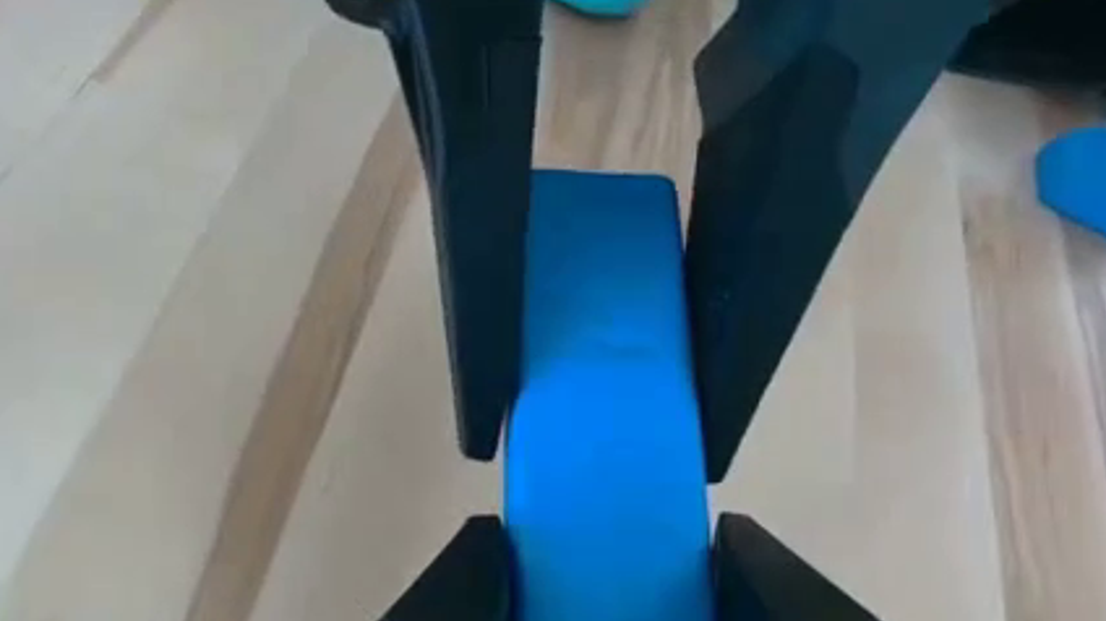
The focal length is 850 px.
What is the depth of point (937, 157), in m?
0.29
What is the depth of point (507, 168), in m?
0.09
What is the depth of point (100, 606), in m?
0.14
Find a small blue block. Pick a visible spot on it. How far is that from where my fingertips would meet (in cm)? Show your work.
Where the fingertips would meet: pixel (582, 557), depth ~ 10.9 cm
Small blue block: pixel (1094, 178), depth ~ 29.6 cm
Forward = object depth - fingertip depth = 29.6 - 10.9 = 18.7 cm
Right of the fingertips ~ 20.0 cm
Down from the fingertips ~ -10.2 cm
Distance = sqrt(forward**2 + right**2 + down**2) = sqrt(18.7**2 + 20.0**2 + (-10.2)**2) = 29.2 cm
